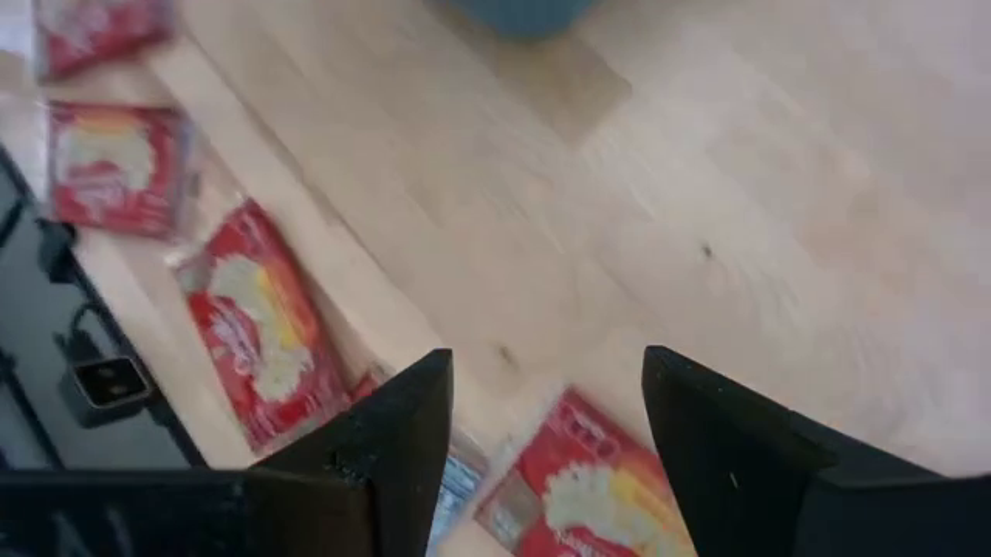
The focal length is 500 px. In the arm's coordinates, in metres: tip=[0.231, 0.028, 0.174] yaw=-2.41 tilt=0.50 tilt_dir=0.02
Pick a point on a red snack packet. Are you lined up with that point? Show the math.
Red snack packet: pixel (579, 502)
Where the gripper would land: (643, 302)
Gap right in the picture ≈ -0.031 m
Gap up in the picture ≈ -0.112 m
Picture right, in the arm's axes = (cos(yaw), sin(yaw)) = (cos(-2.41), sin(-2.41)) = (-0.744, -0.668)
Picture up, in the arm's axes = (-sin(yaw), cos(yaw)) = (0.668, -0.744)
Move = gap right × picture right + gap up × picture up = -0.031 × (-0.744, -0.668) + (-0.112) × (0.668, -0.744) = (-0.052, 0.104) m
Goal = tip + move = (0.231, 0.028) + (-0.052, 0.104) = (0.179, 0.132) m
Distance to move = √((-0.052)² + 0.104²) = 0.116 m
Lined up (within 0.02 m)? 0.116 ≥ 0.02, so no
